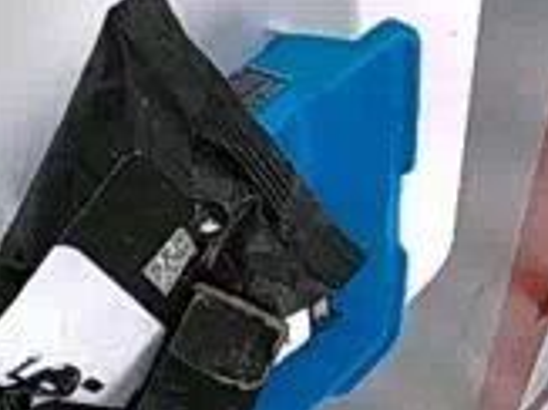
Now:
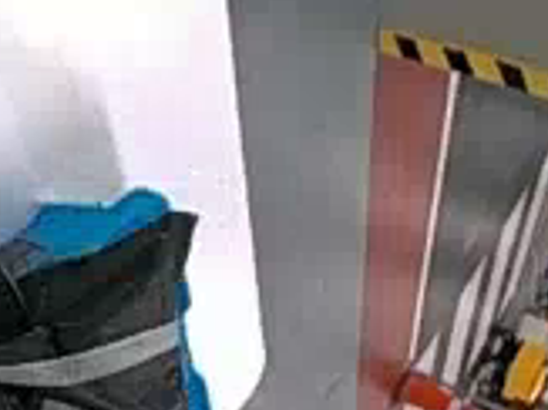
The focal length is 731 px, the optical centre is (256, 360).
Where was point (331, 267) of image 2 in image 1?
[501, 162]
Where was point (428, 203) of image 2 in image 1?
out of view
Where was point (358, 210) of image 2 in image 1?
[542, 100]
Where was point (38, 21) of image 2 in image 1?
out of view
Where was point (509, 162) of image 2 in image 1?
out of view
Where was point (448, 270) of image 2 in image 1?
out of view
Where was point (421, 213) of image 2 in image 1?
out of view
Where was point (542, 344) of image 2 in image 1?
out of view
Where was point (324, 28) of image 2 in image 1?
out of view
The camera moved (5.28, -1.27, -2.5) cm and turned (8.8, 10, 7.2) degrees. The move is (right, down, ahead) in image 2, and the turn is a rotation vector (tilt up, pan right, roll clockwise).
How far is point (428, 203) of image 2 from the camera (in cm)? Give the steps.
Same point in image 1: out of view, so can't triangulate
Depth ≈ 406.4 cm
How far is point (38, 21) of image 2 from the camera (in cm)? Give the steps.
Same point in image 1: out of view, so can't triangulate
Depth ≈ 39.8 cm
